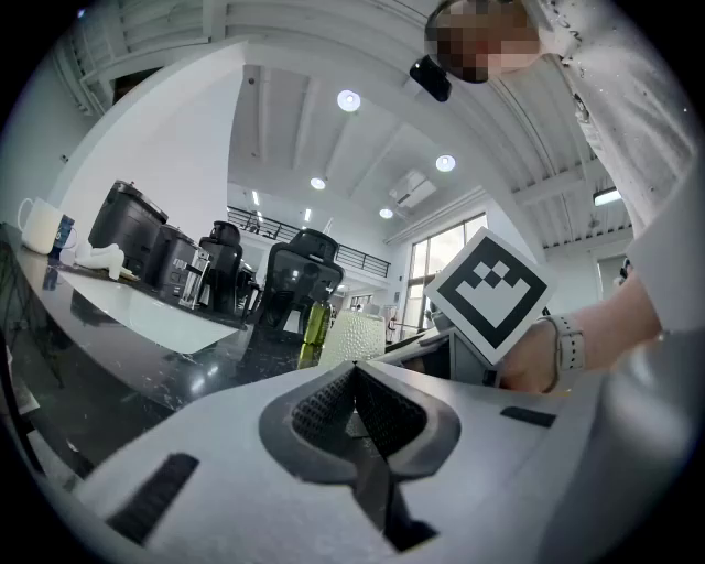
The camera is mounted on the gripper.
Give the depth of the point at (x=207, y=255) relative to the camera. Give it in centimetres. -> around 43.2 centimetres
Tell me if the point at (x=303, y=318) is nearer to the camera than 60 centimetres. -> nope
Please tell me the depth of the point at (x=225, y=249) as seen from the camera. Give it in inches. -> around 42.4 inches
